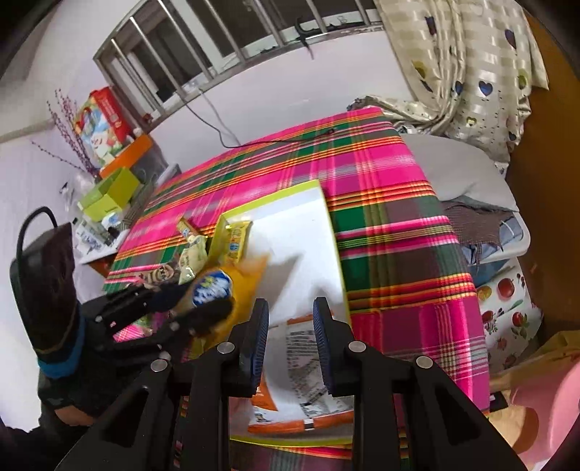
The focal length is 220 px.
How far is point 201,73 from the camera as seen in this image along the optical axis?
604 millimetres

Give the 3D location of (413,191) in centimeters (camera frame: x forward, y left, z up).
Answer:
(24.6, -15.7, 7.0)

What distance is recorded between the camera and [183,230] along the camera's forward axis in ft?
1.201

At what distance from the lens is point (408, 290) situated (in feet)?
0.593

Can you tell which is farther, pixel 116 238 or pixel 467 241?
pixel 116 238

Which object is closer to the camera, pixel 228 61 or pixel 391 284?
pixel 391 284

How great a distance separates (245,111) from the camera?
68.3cm

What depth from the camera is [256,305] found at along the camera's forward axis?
0.367 feet

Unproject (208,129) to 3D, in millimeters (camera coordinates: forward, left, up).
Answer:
(754, 317, 462)

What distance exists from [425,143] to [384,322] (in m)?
0.604

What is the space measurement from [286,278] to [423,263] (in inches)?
5.70

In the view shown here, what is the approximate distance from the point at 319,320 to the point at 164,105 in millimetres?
1021

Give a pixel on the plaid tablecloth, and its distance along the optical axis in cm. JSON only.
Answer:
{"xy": [392, 224], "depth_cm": 23.0}

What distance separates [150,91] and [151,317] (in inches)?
37.81

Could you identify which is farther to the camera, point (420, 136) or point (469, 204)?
point (420, 136)

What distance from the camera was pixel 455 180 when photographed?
45.7 cm

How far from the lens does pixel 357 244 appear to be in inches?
9.24

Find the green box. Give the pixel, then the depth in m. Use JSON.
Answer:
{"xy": [109, 192], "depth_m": 0.559}

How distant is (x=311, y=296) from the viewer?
0.217 m
